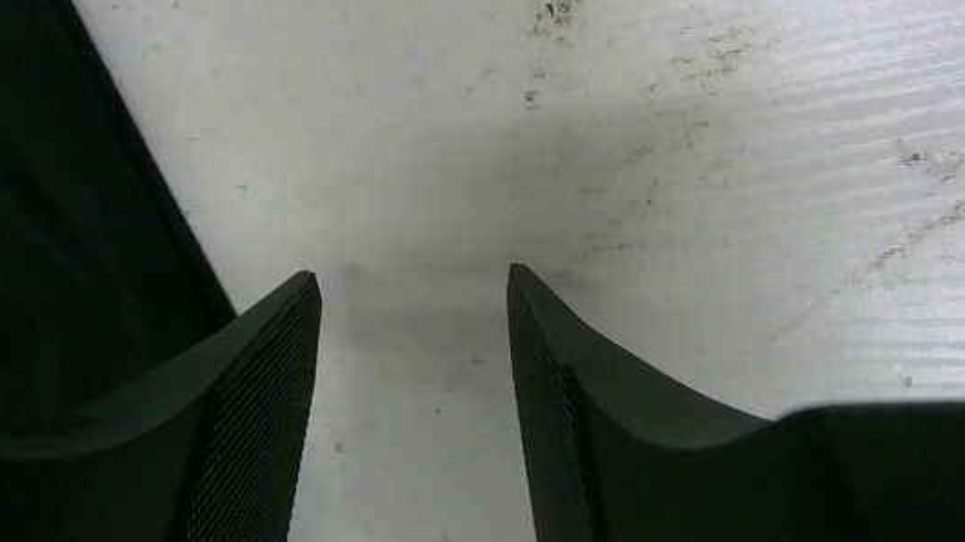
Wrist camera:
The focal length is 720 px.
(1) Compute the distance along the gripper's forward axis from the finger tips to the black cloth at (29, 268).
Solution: About 3.2 centimetres.
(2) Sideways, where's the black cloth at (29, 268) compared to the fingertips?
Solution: 10.9 centimetres to the left.
